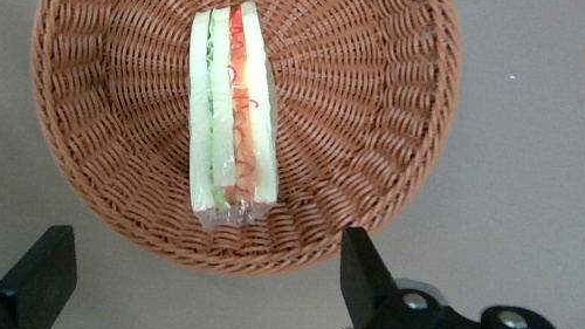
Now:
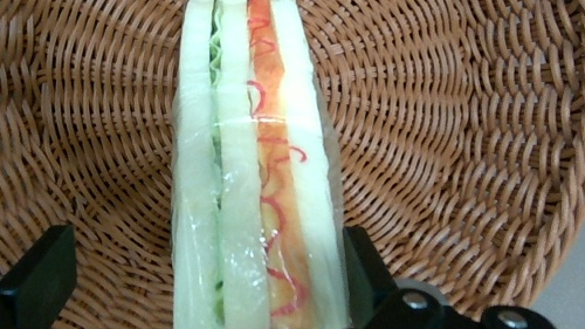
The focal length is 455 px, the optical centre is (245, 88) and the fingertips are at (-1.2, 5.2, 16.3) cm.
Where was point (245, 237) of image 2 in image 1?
[223, 144]
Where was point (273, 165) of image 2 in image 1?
[240, 110]
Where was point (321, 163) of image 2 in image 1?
[266, 107]
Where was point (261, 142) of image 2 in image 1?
[234, 98]
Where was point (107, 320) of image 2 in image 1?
[159, 214]
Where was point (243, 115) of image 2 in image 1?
[224, 84]
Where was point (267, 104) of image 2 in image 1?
[237, 78]
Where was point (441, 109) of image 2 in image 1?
[364, 75]
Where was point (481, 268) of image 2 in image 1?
[387, 173]
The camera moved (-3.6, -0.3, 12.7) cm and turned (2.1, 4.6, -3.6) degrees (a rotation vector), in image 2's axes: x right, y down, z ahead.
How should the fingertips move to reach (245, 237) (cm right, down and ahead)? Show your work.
Same point in image 1: (223, 144)
Lens distortion: small
With the camera's turn undone = (223, 144) rotated by (-2.1, -4.6, 3.6) degrees = (182, 159)
Parallax in y = 159 - 237 = -78 px
Pixels from centre = 159 - 88 = 71 px
Depth = (focal length * move down - pixels from centre * move ahead) / parallax = (455 * (-0.3) - 71 * 12.7) / (-78) = (-136.5 - 901.7) / (-78) = -1038.2 / (-78) = 13.3 cm
Right of the camera = (x - centre x) * depth / focal length = (245 - 245) * 13.3 / 455 = 0.0 cm
Down from the camera = (y - centre y) * depth / focal length = (237 - 88) * 13.3 / 455 = 4.4 cm
From the fingertips = (right, down, depth) - fingertips = (0.0, 4.4, 13.3) - (-1.2, 5.2, 16.3) = (1.2, -0.8, -3.0) cm
Would the fingertips close on that exact spot? maybe
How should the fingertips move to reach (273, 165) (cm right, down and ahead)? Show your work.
Same point in image 1: (240, 110)
Lens distortion: small
With the camera's turn undone = (240, 110) rotated by (-2.1, -4.6, 3.6) degrees = (201, 125)
Parallax in x = 201 - 273 = -72 px
Pixels from centre = 201 - 245 = -44 px
Depth = (focal length * move right - pixels from centre * move ahead) / parallax = (455 * (-3.6) - (-44) * 12.7) / (-72) = (-1638 - (-558.8)) / (-72) = -1079.2 / (-72) = 15.0 cm
Right of the camera = (x - centre x) * depth / focal length = (273 - 245) * 15.0 / 455 = 0.9 cm
Down from the camera = (y - centre y) * depth / focal length = (165 - 88) * 15.0 / 455 = 2.5 cm
From the fingertips = (right, down, depth) - fingertips = (0.9, 2.5, 15.0) - (-1.2, 5.2, 16.3) = (2.1, -2.7, -1.3) cm
Would the fingertips close on that exact spot? no
